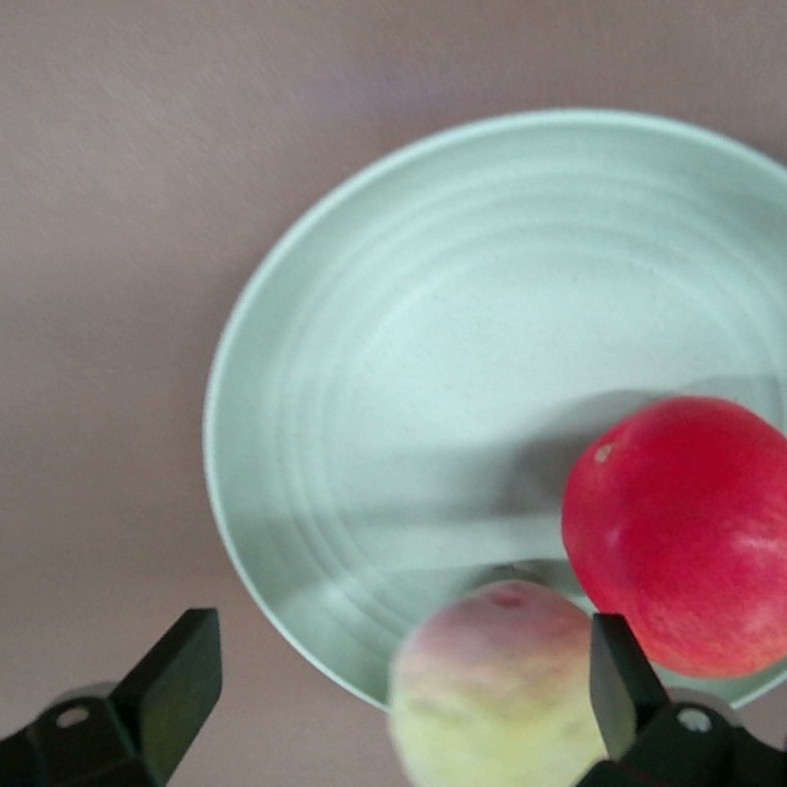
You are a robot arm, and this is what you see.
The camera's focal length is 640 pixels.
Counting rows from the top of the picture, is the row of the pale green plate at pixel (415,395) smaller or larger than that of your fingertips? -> Smaller.
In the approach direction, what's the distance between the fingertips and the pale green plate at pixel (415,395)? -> About 0.060 metres.
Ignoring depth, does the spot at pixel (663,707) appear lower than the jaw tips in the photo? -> Yes.
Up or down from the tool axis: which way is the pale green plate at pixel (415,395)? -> Up.
